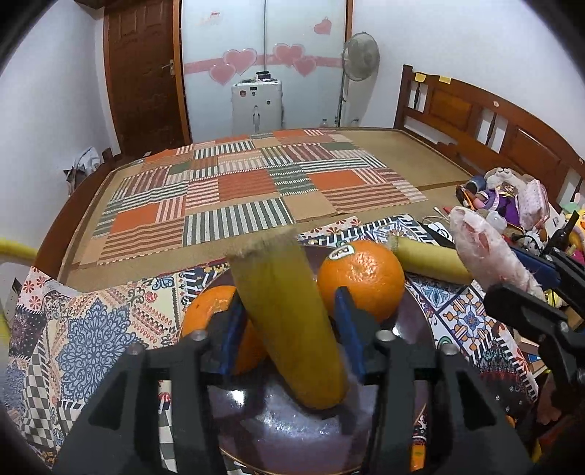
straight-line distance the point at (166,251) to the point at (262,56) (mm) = 1811
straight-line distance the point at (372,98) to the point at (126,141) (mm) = 2618
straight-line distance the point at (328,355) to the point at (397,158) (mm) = 1072
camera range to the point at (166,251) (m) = 0.491
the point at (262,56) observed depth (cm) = 142.8
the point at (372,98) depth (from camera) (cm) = 157.7
